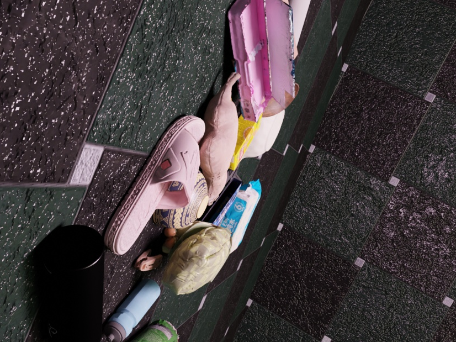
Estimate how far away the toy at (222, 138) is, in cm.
91.8
